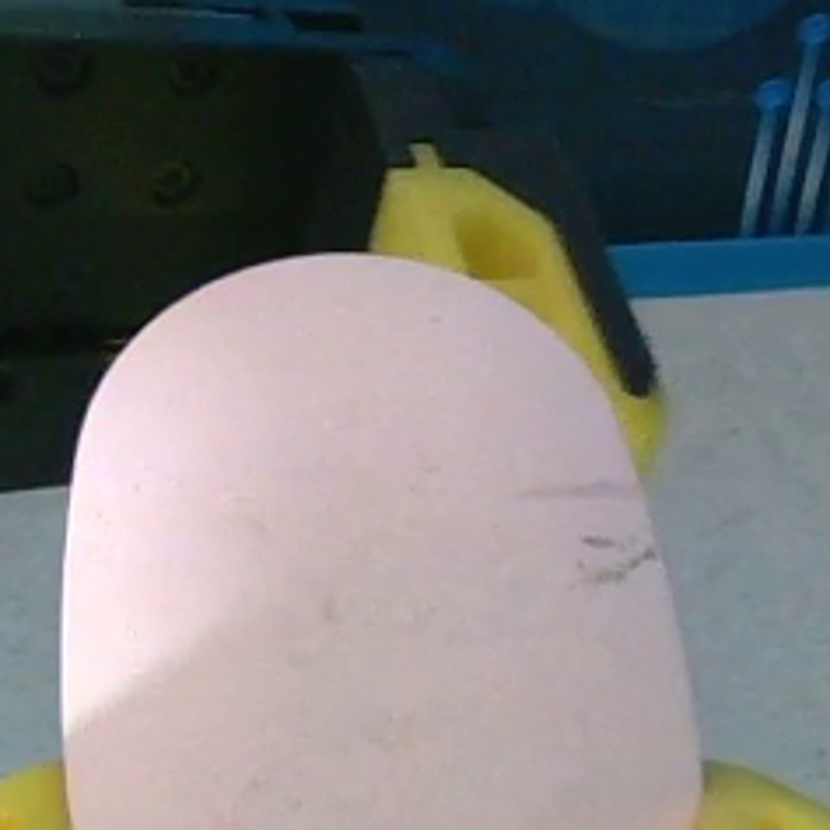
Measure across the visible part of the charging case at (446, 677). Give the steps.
Real size ≈ 4.0 cm
Edges: (59, 713), (684, 656)
Size in pixels = √((684 - 59)² + (713 - 656)²) = 628 px
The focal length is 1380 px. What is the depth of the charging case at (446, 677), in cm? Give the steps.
Depth = focal length · real size / size in pixels = 1380 · 4.0 / 628 = 8.8 cm
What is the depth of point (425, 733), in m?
0.083
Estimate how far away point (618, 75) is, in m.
0.792
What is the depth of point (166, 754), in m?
0.082
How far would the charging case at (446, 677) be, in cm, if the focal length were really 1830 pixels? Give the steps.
Depth = focal length · real size / size in pixels = 1830 · 4.0 / 628 = 11.7 cm
